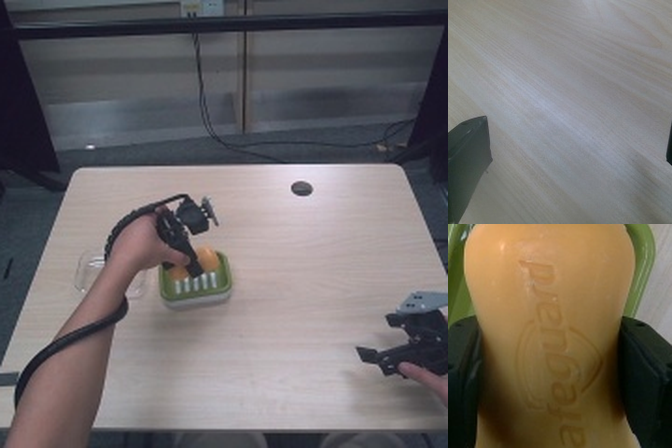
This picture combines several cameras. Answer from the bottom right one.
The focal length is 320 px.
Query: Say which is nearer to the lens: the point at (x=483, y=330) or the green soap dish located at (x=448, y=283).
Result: point at (x=483, y=330)
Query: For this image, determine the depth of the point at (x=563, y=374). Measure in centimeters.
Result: 7.6
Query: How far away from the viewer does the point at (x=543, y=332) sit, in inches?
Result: 2.9
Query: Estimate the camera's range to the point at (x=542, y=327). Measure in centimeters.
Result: 7.3
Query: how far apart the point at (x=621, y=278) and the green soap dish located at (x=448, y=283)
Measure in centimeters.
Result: 8.8
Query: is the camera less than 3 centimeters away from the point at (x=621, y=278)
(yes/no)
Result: no
